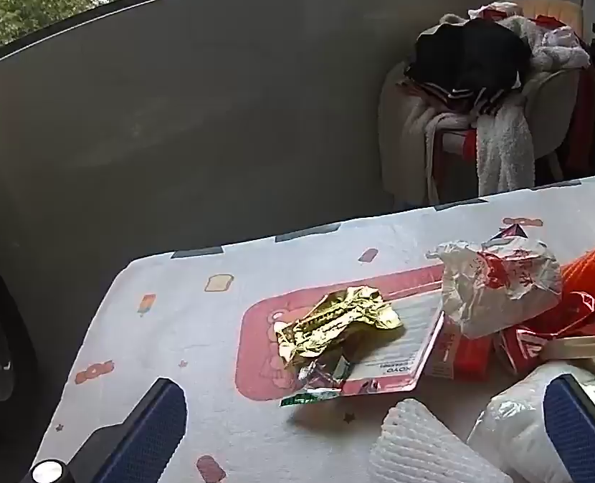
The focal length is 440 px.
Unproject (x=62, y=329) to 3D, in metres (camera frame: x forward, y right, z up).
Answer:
(1.196, -0.729, -0.258)

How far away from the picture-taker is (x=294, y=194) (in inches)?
56.00

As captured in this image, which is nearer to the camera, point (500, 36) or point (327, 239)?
point (327, 239)

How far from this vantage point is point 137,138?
1.133 metres

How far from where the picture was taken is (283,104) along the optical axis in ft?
4.227

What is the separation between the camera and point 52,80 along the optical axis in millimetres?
957

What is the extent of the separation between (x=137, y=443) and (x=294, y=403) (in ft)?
1.049

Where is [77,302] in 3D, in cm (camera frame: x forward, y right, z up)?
(120.3, -66.6, -17.4)

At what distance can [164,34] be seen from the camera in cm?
105.1

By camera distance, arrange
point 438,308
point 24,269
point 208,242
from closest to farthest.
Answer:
point 438,308 → point 24,269 → point 208,242

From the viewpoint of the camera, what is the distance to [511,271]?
364 millimetres

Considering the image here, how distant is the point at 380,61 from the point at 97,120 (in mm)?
895

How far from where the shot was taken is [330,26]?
124.4 centimetres

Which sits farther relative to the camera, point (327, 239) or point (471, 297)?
point (327, 239)

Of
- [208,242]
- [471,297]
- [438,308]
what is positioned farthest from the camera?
[208,242]

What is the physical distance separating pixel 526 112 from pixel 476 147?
6.83 inches

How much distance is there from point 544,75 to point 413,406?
3.401 feet

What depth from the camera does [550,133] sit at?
3.497 ft

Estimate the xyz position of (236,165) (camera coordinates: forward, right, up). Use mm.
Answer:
(1304, -186, 225)

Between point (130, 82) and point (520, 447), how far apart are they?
3.793 ft

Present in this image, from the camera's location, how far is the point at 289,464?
1.157 feet

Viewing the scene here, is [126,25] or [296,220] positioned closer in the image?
[126,25]

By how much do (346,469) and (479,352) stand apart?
165 mm
